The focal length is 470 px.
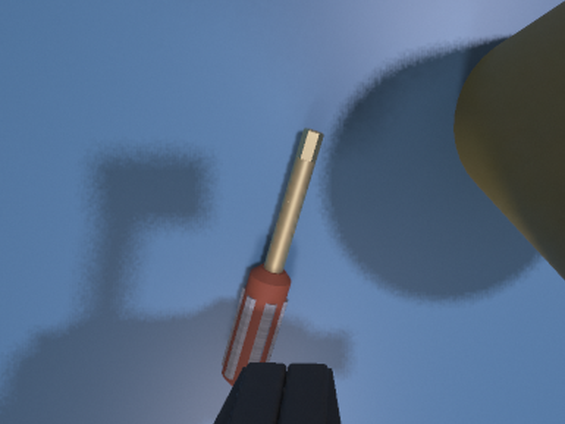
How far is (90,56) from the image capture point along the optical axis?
0.539 ft

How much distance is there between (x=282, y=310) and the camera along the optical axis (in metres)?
0.169

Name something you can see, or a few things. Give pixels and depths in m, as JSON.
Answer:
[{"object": "screwdriver", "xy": [270, 276], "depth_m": 0.164}]

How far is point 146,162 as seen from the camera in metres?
0.171

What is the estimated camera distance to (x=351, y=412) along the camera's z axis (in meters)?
0.190

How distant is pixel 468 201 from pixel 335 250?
0.053 meters

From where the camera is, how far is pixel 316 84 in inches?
6.31

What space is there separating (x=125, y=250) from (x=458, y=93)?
13.3 cm

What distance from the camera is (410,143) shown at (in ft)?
0.533

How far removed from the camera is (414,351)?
7.16 inches

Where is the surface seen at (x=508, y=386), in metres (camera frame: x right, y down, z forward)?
(0.093, 0.072, 0.183)

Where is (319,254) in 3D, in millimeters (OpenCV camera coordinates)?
(14, 16, 175)

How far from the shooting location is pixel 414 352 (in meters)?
0.182
